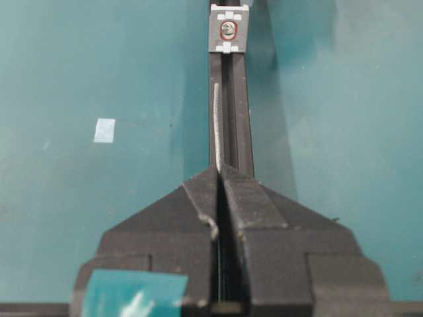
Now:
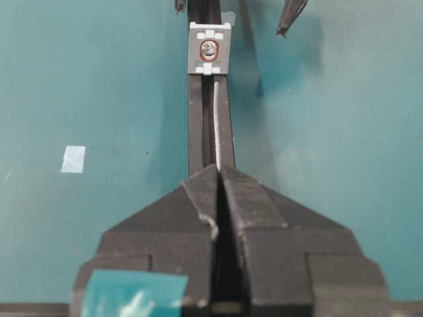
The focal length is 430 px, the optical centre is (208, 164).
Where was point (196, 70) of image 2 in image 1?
[216, 48]
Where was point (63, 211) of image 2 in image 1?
[96, 176]
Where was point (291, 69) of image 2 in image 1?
[305, 46]
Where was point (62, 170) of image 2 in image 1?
[94, 140]
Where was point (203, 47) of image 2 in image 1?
[223, 28]
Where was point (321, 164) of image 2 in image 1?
[331, 136]
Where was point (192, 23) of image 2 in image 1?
[212, 5]
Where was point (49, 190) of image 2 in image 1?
[84, 158]
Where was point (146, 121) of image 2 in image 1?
[169, 95]
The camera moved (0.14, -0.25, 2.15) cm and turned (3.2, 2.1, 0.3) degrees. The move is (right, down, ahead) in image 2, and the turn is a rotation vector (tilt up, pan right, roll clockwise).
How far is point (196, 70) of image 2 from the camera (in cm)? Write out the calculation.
In image 1: (216, 48)
Lens distortion: small
Corrected for the turn = (216, 48) rotated by (-3.2, -2.1, -0.3) degrees = (200, 73)
Parallax in x = 200 - 196 = 4 px, too small to triangulate
Depth by eye ≈ 21.1 cm
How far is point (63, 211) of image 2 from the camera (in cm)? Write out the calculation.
In image 1: (96, 176)
Lens distortion: small
Corrected for the turn = (96, 176) rotated by (-3.2, -2.1, -0.3) degrees = (79, 201)
Parallax in x = 79 - 63 = 16 px
Pixels from centre = 79 - 208 = -129 px
Depth = (focal length · move right - pixels from centre · move ahead) / parallax = (430 · 0.14 - (-129) · 2.15) / 16 = (60.2 - (-277.35)) / 16 = 337.55 / 16 = 21.1 cm
